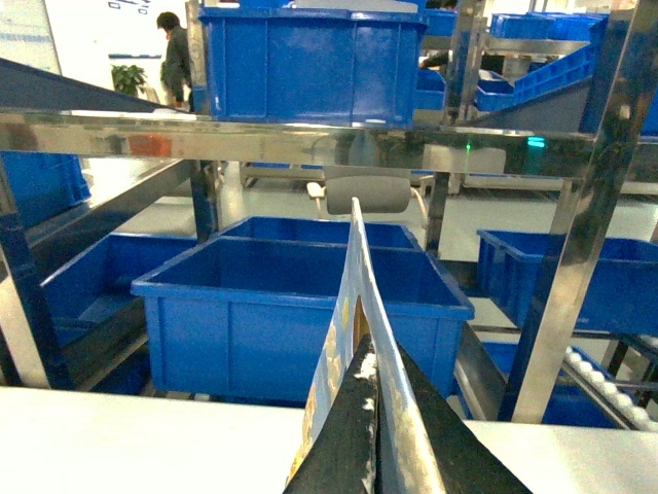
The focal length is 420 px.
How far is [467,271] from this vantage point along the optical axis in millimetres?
1223

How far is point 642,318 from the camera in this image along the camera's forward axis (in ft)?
3.041

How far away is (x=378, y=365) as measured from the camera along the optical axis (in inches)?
3.61

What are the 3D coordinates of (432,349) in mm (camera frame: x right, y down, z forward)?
(126, 129, 574)

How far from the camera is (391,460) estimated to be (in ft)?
0.259

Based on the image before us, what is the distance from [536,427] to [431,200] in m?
0.674

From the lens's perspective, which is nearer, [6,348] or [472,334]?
[6,348]

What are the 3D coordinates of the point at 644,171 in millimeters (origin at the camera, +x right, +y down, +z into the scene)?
(282, -79, 384)

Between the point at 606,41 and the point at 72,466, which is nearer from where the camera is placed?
the point at 606,41

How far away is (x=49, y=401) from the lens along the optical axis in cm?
51.3

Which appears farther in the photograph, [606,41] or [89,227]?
[89,227]

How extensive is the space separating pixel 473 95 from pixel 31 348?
40.02 inches

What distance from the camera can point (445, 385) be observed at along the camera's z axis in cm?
59.1

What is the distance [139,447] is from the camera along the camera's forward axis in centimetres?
46.6

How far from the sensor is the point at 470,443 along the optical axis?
66 mm

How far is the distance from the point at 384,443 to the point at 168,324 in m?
0.560

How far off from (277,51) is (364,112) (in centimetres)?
16.2
